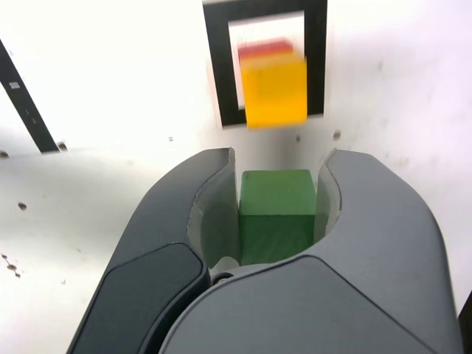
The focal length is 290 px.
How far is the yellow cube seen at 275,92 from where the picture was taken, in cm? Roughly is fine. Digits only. 18
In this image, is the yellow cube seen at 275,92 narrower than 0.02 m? no
